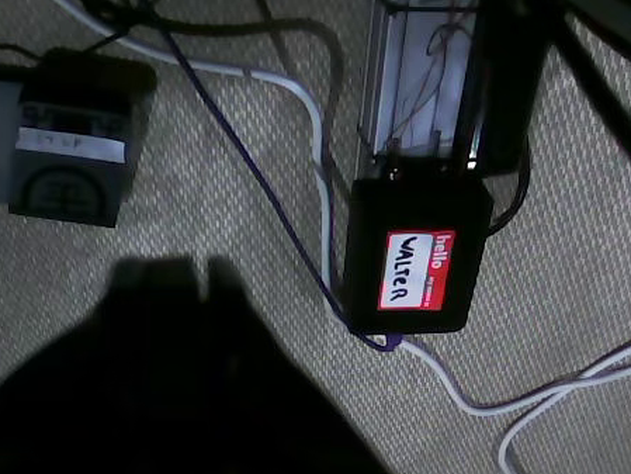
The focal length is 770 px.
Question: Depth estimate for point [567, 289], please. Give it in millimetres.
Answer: 812

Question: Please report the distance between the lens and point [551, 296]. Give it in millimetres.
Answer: 814

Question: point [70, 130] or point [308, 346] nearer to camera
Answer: point [70, 130]

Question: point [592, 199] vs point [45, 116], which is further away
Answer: point [592, 199]

